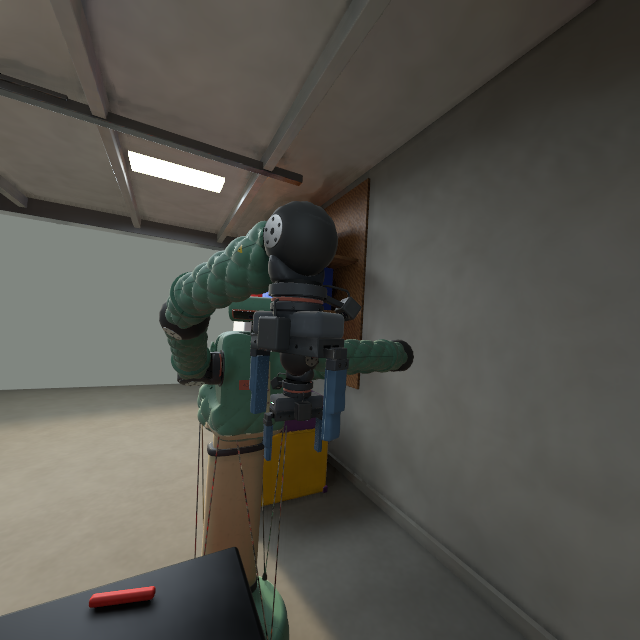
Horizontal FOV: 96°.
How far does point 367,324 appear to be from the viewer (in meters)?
3.034

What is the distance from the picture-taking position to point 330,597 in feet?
5.573

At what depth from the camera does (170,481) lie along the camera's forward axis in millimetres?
2819

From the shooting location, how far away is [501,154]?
6.178 ft

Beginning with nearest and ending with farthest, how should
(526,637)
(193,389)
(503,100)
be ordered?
(526,637)
(503,100)
(193,389)

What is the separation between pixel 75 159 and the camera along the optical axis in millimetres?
3314

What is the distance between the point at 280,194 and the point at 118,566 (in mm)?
3942

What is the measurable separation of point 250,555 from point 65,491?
7.350 ft

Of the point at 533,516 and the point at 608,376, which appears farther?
the point at 533,516

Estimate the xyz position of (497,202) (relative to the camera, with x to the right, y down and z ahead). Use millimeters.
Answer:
(1163, -770, 1886)

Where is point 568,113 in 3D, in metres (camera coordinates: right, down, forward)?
(1.356, -1.127, 1.570)

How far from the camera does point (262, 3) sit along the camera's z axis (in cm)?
159.4

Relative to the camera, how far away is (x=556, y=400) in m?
1.536

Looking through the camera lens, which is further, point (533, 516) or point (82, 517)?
point (82, 517)

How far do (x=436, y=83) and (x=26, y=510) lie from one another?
14.771ft

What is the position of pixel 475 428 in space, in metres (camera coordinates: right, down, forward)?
(1.038, 0.724, 1.921)

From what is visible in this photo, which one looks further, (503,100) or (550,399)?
(503,100)

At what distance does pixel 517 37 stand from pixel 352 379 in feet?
9.378

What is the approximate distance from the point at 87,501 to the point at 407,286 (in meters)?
3.313

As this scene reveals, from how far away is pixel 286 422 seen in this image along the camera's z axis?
8.507 ft

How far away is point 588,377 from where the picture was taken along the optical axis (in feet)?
4.679

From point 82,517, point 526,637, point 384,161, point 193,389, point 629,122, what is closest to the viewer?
point 629,122

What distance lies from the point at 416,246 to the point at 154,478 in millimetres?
3339
